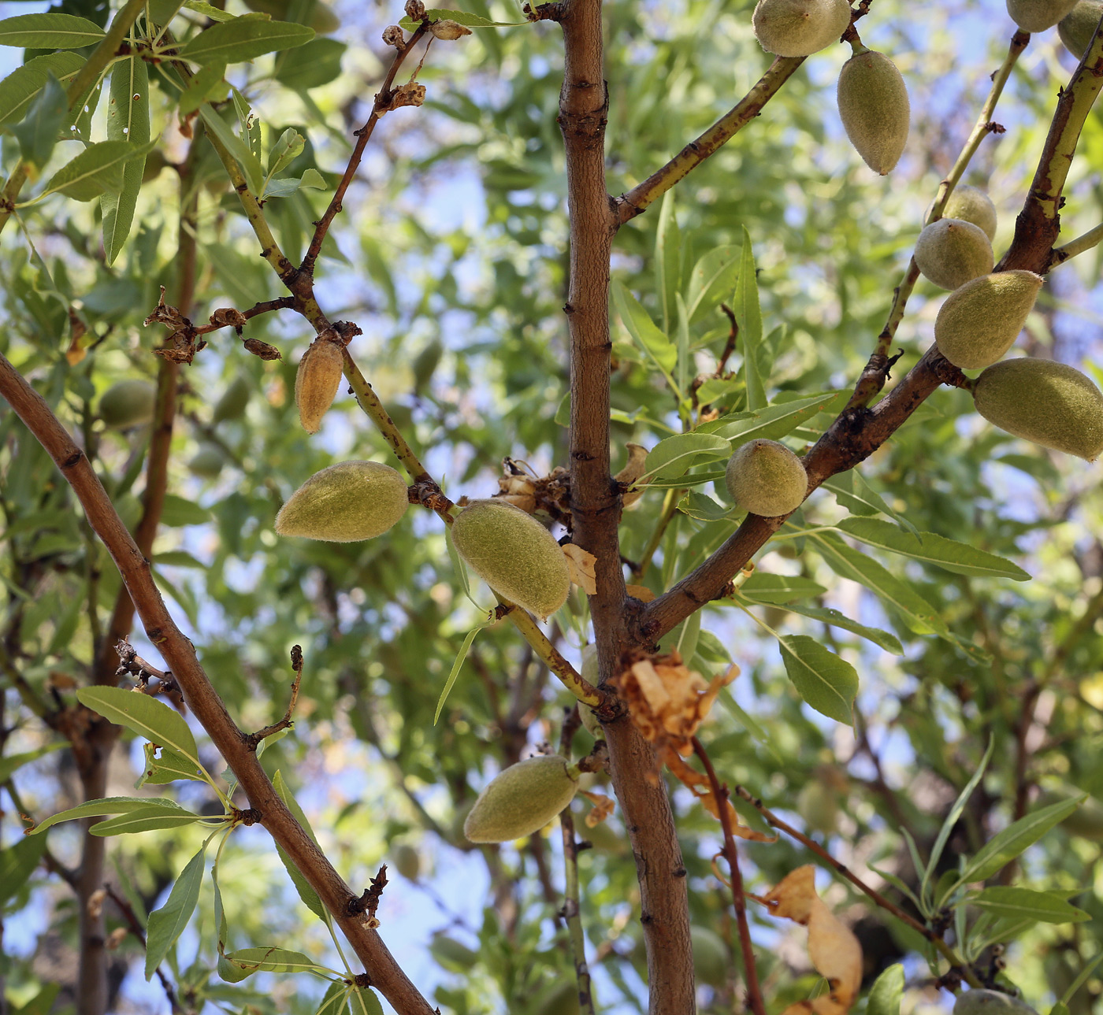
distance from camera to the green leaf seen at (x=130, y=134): 0.491 m
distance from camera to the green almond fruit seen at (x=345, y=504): 0.451 m
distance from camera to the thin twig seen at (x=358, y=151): 0.429 m
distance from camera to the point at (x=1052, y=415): 0.456 m
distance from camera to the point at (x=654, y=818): 0.470 m
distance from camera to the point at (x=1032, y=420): 0.460 m
